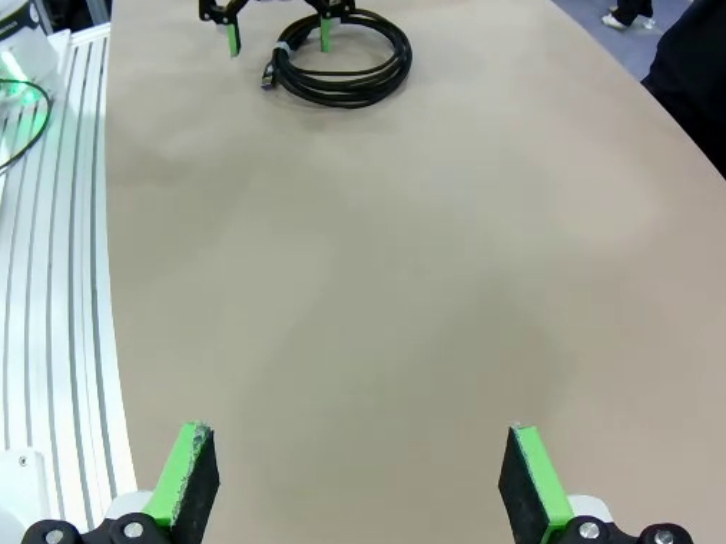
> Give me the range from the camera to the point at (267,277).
around 14.6 in
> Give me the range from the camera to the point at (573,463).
around 11.9 in
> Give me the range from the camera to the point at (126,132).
around 18.1 in
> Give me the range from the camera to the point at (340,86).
around 18.5 in
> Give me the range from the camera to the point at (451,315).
around 14.1 in
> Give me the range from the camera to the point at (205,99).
around 19.1 in
